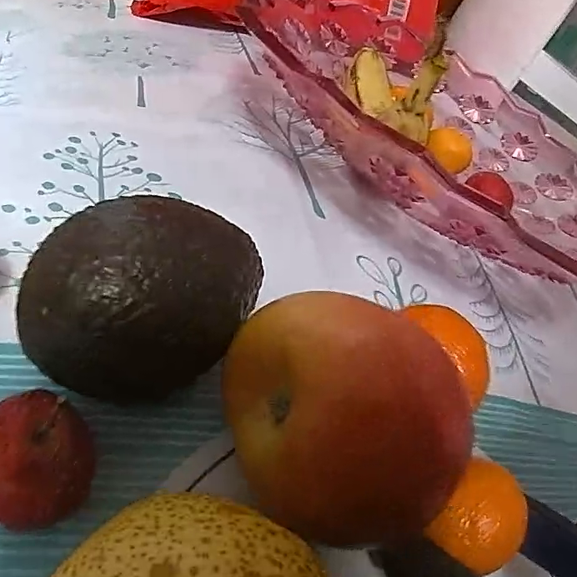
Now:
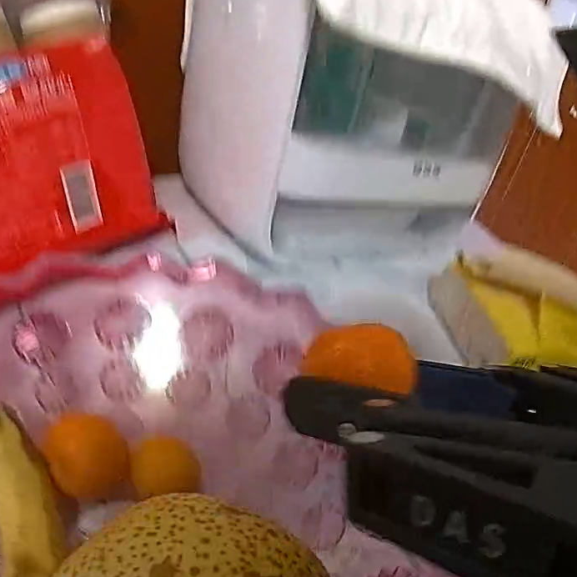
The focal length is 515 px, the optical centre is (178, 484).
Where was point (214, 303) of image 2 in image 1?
[486, 95]
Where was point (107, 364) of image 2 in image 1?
hidden
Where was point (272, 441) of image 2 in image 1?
[508, 176]
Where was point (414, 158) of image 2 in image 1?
out of view
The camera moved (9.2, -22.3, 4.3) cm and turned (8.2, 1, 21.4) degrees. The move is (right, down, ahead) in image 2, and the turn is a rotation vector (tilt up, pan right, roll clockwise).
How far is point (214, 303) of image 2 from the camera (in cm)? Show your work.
In image 1: (486, 95)
Lens distortion: too large to triangulate
Depth by eye ≈ 25.0 cm
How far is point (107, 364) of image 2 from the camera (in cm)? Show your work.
In image 1: hidden, so can't triangulate
Depth by eye ≈ 25.8 cm
